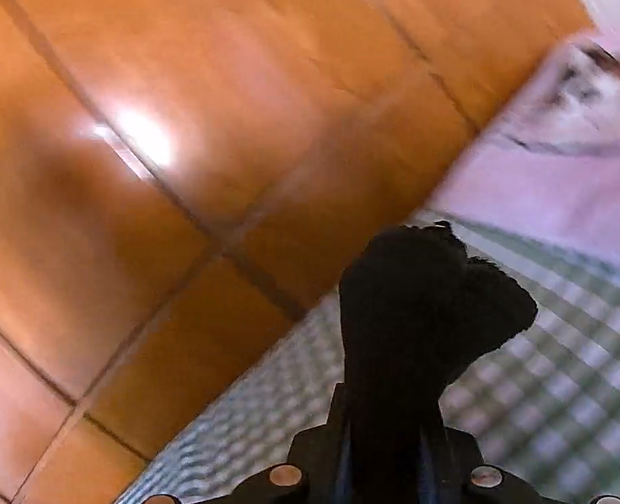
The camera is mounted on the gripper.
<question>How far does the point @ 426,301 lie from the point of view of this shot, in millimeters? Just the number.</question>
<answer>89</answer>
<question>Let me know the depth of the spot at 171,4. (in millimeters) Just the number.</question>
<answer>462</answer>
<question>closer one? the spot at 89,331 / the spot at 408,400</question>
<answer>spot at 408,400</answer>
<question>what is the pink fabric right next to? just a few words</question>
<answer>the checkered cloth and the tiles</answer>
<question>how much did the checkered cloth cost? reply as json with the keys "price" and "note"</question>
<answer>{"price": null, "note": "can't tell the price from a photo"}</answer>
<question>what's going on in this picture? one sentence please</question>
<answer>a dark shape at the gripper is seen over a green and white checkered cloth, with shiny orange-brown tiles on one side and a pink cloth in the corner.</answer>
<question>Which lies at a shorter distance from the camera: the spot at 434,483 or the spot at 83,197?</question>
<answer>spot at 434,483</answer>
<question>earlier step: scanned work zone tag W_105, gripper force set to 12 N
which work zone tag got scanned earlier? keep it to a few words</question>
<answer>W_105</answer>
